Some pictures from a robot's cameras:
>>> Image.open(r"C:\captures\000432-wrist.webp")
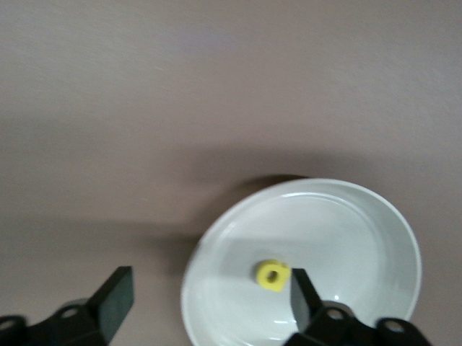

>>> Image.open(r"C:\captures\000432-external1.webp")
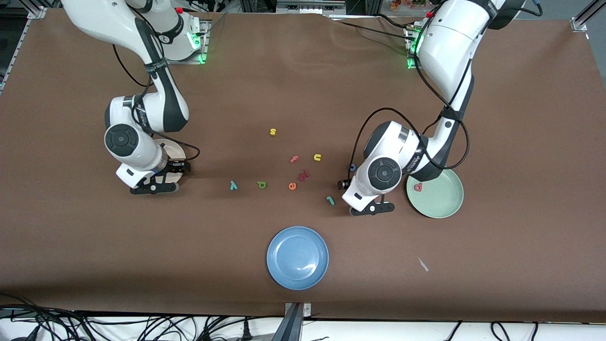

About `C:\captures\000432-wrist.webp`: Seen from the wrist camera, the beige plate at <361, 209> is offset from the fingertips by 117 mm to the right.
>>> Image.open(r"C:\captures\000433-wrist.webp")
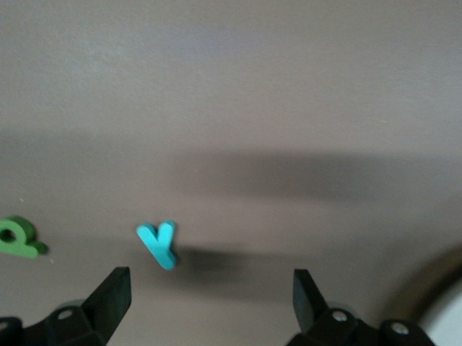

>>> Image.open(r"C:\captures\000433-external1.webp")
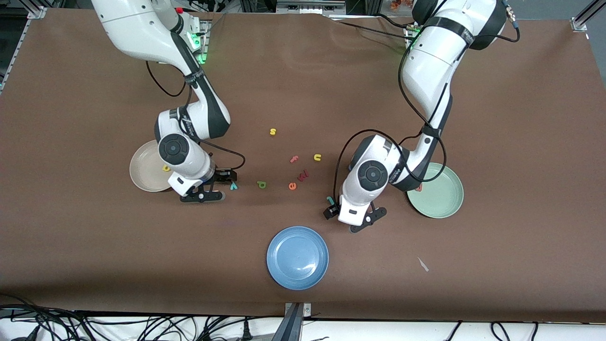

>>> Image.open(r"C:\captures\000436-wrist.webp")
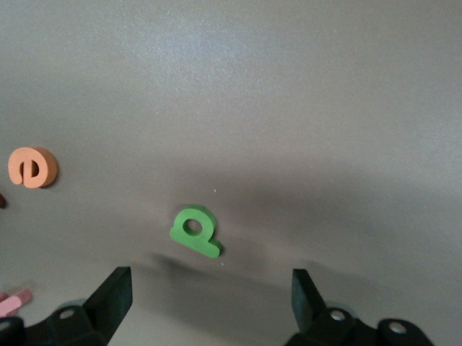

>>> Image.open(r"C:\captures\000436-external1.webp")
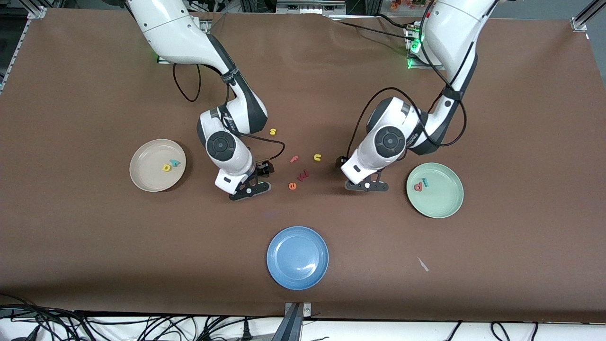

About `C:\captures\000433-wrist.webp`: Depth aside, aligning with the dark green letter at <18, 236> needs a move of 133 mm to the left and 15 mm up.
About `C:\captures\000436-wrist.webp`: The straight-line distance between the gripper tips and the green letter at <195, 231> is 29 mm.
